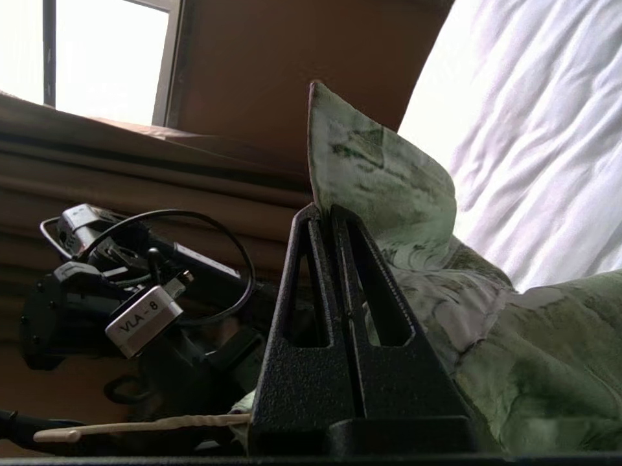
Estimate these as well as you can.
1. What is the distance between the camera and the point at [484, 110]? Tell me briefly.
The camera is separated from the point at [484, 110] by 567 millimetres.
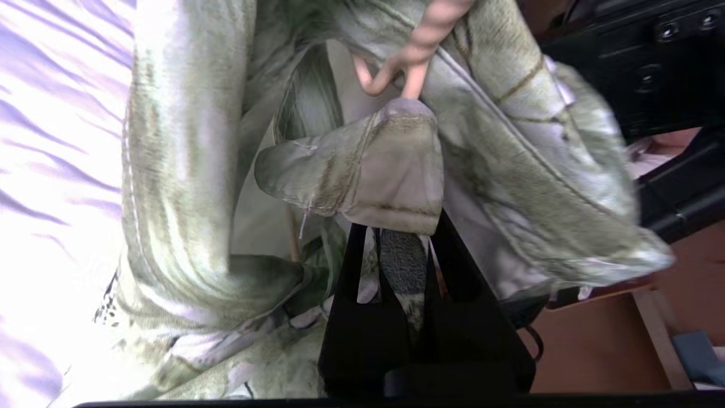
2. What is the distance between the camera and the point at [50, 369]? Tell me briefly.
The camera is separated from the point at [50, 369] by 274 millimetres.
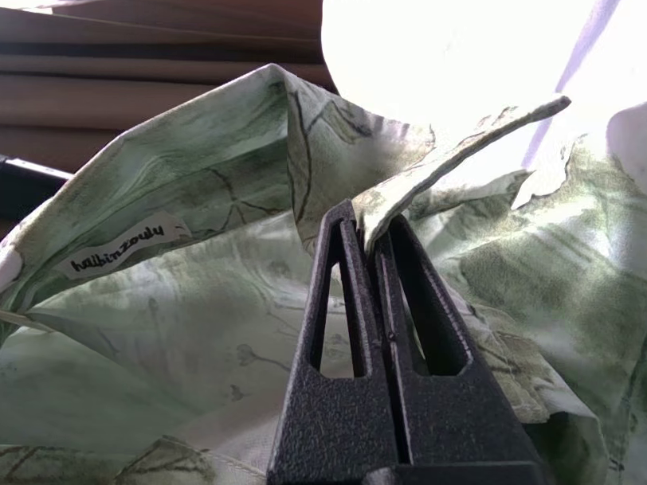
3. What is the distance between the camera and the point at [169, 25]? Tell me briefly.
The camera is separated from the point at [169, 25] by 1294 millimetres.
